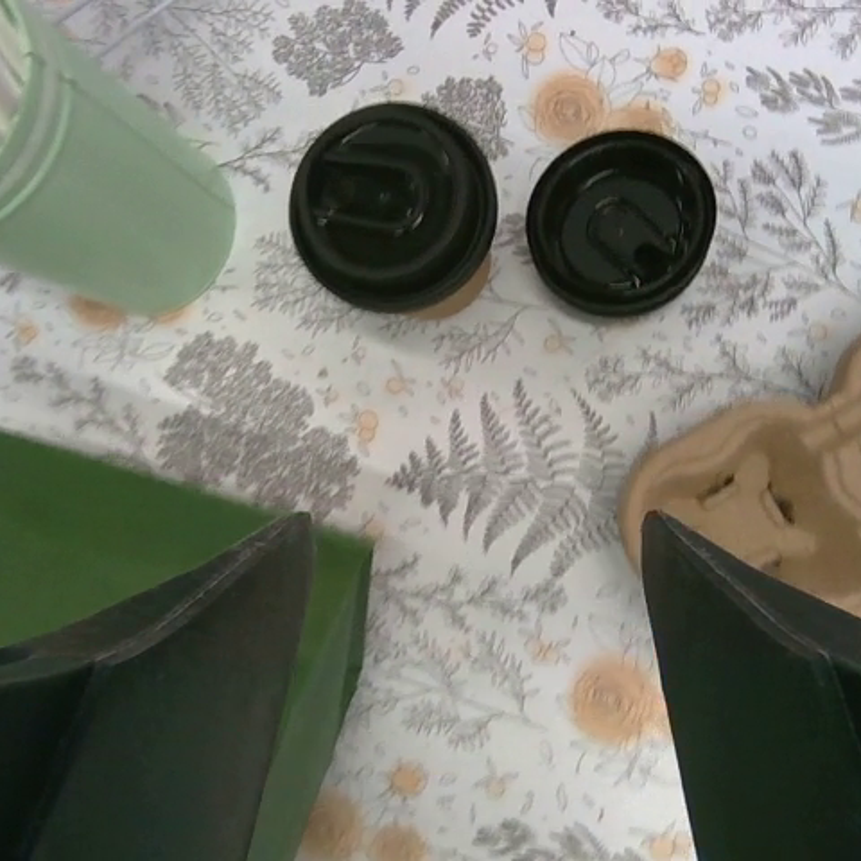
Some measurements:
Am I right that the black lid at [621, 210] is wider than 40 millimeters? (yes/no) Yes
